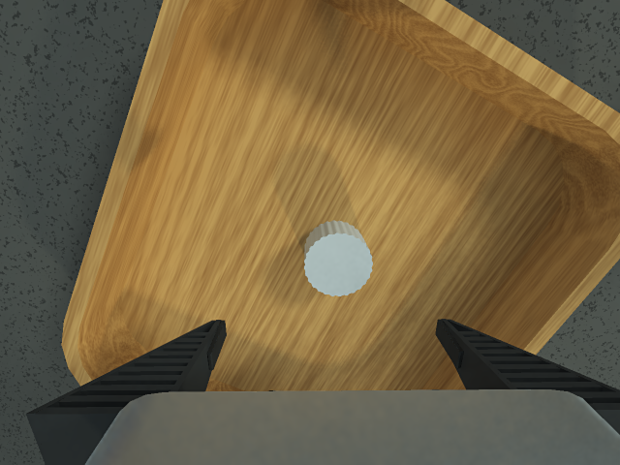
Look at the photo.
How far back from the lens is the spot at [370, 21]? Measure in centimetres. About 13.6 centimetres
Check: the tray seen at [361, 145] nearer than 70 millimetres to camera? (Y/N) N
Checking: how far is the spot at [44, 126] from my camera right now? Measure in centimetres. About 15.9 centimetres
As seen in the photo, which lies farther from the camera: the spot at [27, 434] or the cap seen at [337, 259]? The spot at [27, 434]
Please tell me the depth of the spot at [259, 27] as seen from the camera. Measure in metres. About 0.143 metres
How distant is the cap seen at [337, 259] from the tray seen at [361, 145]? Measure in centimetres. About 5.9 centimetres
